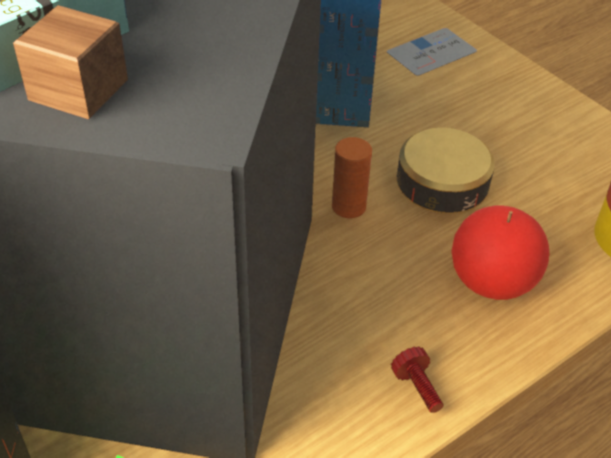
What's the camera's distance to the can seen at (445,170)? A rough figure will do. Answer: I'd estimate 763 mm.
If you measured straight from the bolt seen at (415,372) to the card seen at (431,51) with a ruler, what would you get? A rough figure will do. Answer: The distance is about 437 mm.
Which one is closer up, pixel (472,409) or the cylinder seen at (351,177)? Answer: I'd say pixel (472,409).
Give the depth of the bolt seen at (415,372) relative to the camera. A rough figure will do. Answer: I'd estimate 634 mm.
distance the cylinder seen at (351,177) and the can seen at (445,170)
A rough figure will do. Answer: Around 90 mm.
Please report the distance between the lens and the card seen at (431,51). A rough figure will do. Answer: Around 948 mm.
